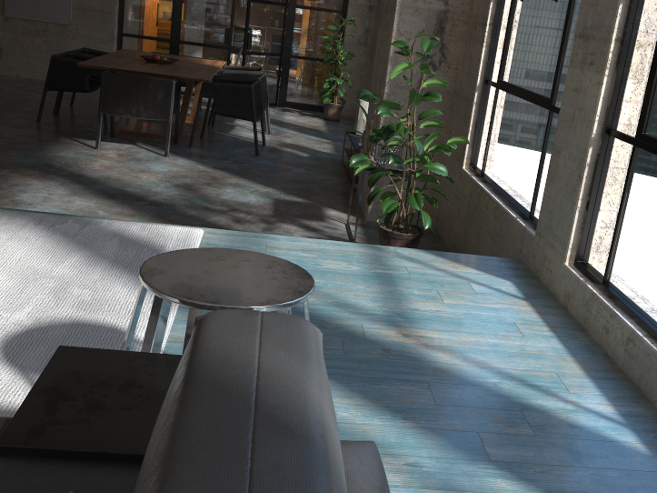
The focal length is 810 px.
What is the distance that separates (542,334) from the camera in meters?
3.30

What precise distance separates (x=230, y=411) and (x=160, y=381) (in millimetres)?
731

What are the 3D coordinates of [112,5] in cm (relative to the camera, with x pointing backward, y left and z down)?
(-1195, 317, -354)

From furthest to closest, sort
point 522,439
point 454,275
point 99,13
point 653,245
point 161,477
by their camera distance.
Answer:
point 99,13, point 454,275, point 653,245, point 522,439, point 161,477

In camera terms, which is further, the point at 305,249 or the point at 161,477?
the point at 305,249

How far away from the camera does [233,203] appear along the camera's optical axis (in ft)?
21.5

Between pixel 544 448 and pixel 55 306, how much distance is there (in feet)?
5.82

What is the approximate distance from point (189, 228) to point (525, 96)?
213 centimetres

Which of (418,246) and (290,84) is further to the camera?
(290,84)

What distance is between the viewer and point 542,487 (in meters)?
2.18

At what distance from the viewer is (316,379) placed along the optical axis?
1.14m

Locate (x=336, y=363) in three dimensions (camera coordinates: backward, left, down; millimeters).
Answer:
(-2799, -29, 404)

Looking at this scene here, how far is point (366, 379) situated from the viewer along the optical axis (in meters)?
2.70

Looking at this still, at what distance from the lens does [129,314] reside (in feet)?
9.79

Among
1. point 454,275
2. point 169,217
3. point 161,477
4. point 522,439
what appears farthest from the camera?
point 169,217

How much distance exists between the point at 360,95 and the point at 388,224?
0.88 meters

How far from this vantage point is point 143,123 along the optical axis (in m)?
9.68

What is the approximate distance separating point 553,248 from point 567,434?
5.03ft

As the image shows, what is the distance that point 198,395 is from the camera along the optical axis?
3.42 feet

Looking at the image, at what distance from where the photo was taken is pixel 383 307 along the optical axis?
338cm

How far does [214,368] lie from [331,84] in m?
10.9

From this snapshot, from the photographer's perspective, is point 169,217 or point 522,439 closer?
point 522,439

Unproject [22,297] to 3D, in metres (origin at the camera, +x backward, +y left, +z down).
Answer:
(-3.02, 1.12, 0.19)
